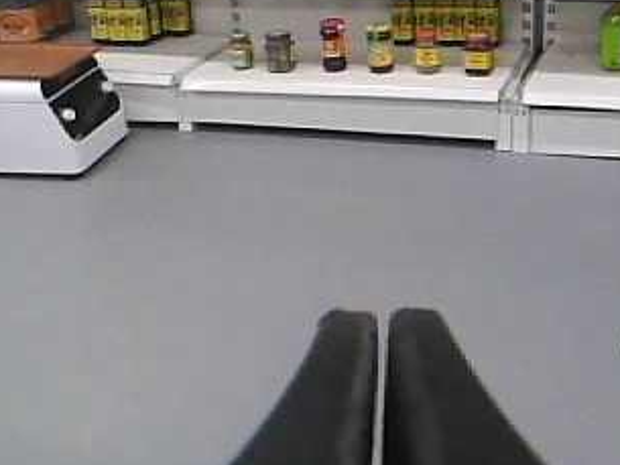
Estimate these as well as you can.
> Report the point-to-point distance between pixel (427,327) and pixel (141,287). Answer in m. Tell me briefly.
I'd say 1.97 metres.
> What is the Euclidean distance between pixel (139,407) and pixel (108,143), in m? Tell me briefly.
Approximately 1.14 metres.
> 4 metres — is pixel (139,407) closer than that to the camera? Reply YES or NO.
YES.
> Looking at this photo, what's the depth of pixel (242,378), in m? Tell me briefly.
Looks like 1.74 metres.
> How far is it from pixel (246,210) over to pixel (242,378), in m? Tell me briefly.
About 0.65 metres apart.
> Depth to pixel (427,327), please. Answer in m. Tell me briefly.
Looks like 0.11 metres.
